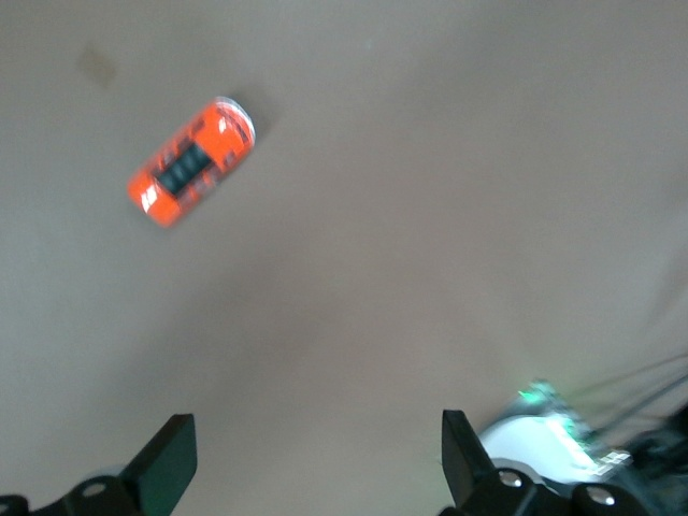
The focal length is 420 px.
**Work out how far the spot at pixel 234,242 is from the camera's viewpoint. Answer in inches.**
16.9 in

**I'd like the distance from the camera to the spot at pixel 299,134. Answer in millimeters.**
405 mm

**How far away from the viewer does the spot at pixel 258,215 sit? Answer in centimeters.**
42.5 cm

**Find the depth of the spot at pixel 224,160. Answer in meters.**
0.365 m

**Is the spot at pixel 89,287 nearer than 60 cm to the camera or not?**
yes

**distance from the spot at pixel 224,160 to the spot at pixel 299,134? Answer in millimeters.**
81 mm

